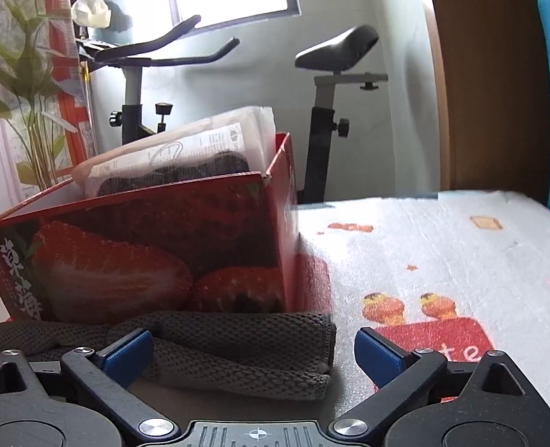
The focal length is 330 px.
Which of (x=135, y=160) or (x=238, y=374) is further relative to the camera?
(x=135, y=160)

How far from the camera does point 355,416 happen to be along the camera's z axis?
0.208ft

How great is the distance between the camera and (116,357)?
10.0cm

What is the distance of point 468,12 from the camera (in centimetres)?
42.9

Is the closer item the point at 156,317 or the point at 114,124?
the point at 156,317

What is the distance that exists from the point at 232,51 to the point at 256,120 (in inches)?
35.22

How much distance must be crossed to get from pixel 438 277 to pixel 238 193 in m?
0.21

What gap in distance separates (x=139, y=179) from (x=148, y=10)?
1.29m

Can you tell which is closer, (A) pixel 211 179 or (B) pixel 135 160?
(A) pixel 211 179

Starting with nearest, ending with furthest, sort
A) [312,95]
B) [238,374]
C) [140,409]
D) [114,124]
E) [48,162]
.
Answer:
1. [140,409]
2. [238,374]
3. [48,162]
4. [114,124]
5. [312,95]

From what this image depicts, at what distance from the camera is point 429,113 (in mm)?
657

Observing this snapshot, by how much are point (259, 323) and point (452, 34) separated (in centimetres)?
58.4

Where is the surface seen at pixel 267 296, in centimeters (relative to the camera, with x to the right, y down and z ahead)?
(-0.5, 4.6, 20.9)

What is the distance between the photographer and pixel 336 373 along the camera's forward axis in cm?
19.4

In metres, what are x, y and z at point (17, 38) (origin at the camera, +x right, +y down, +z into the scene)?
(-0.593, -0.464, 0.508)

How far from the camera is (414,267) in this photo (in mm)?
301

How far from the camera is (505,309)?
0.708ft

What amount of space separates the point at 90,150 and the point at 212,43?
597 mm

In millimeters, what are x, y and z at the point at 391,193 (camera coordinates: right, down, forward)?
(436, -116, 1186)

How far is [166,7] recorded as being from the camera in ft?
3.82

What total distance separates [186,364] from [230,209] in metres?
0.09

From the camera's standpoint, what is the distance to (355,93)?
1.08 metres

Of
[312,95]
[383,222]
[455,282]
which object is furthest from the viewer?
[312,95]
